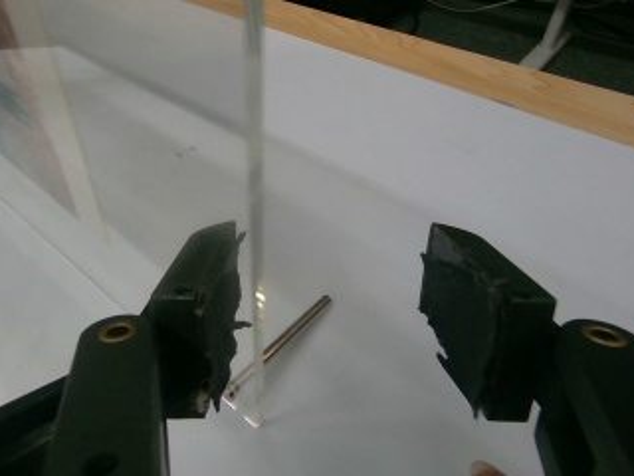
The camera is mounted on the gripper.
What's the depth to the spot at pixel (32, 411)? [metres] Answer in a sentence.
The distance between the lens and the spot at pixel (32, 411) is 0.061 m.
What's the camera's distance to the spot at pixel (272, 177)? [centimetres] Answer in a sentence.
Measured from the camera, the spot at pixel (272, 177) is 28.2 cm away.
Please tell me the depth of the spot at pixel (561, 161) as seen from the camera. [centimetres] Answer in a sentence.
Measured from the camera, the spot at pixel (561, 161) is 28.3 cm away.
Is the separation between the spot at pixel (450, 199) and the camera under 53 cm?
yes
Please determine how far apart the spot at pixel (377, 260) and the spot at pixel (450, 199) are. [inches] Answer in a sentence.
In the real scene, the spot at pixel (377, 260) and the spot at pixel (450, 199) are separated by 2.6 in, point to point.
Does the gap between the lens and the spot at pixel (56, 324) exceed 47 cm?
no
